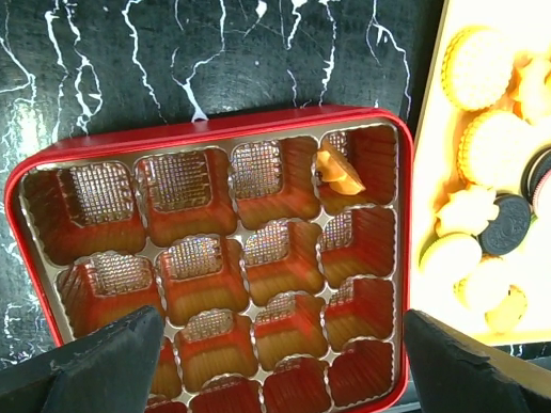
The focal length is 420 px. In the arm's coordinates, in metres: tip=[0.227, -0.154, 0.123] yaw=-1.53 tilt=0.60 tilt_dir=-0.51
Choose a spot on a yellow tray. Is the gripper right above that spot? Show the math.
Yellow tray: at (536, 24)
Where the gripper would land: (240, 251)
Error right in the image ≈ 0.204 m
Error up in the image ≈ 0.121 m
Image right, in the arm's axes = (cos(yaw), sin(yaw)) = (cos(-1.53), sin(-1.53)) = (0.041, -0.999)
Image up, in the arm's axes = (-sin(yaw), cos(yaw)) = (0.999, 0.041)
Move = error right × image right + error up × image up = 0.204 × (0.041, -0.999) + 0.121 × (0.999, 0.041) = (0.129, -0.199) m
Target = tip + move = (0.227, -0.154) + (0.129, -0.199) = (0.356, -0.353) m
Distance to move = √(0.129² + (-0.199)²) = 0.237 m
Lined up (within 0.02 m)? 0.237 ≥ 0.02, so no
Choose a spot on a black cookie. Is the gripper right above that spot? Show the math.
Black cookie: at (505, 232)
Where the gripper would land: (240, 251)
Error right in the image ≈ 0.204 m
Error up in the image ≈ -0.015 m, after correcting for the viewing angle (in raw pixels, the point is above the landing spot)
Image right, in the arm's axes = (cos(yaw), sin(yaw)) = (cos(-1.53), sin(-1.53)) = (0.041, -0.999)
Image up, in the arm's axes = (-sin(yaw), cos(yaw)) = (0.999, 0.041)
Move = error right × image right + error up × image up = 0.204 × (0.041, -0.999) + (-0.015) × (0.999, 0.041) = (-0.007, -0.204) m
Target = tip + move = (0.227, -0.154) + (-0.007, -0.204) = (0.220, -0.358) m
Distance to move = √((-0.007)² + (-0.204)²) = 0.204 m
Lined up (within 0.02 m)? 0.204 ≥ 0.02, so no
